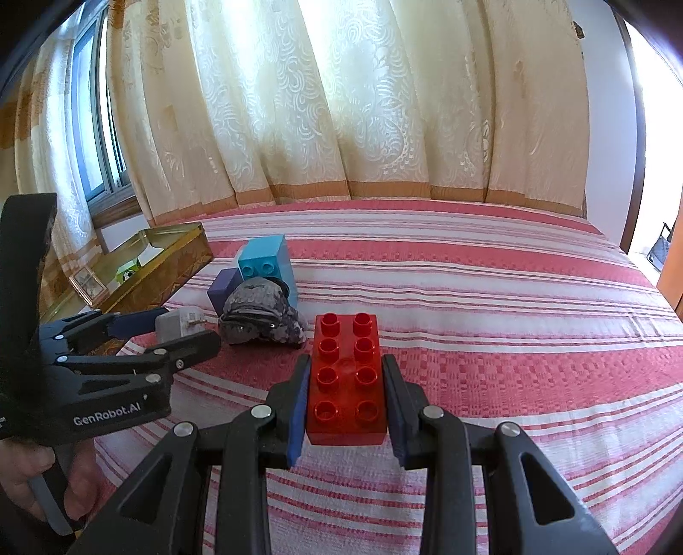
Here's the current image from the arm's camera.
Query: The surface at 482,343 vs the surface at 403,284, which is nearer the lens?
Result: surface at 482,343
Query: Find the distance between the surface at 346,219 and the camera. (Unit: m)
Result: 0.394
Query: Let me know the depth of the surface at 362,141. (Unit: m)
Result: 0.408
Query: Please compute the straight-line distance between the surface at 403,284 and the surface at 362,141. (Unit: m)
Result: 0.309
